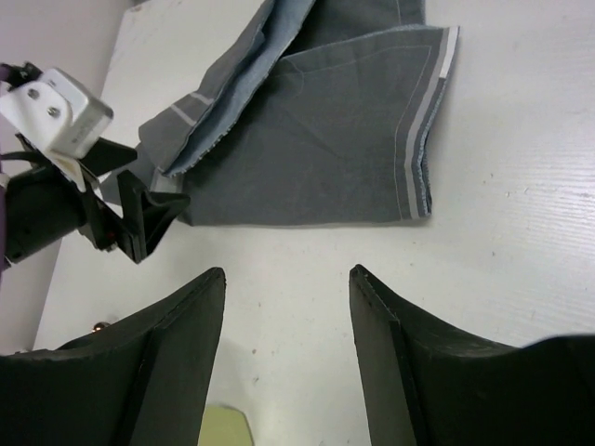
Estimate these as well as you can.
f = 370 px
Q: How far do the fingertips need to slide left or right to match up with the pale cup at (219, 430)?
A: left by 2.6 inches
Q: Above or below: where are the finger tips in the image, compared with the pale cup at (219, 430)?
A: above
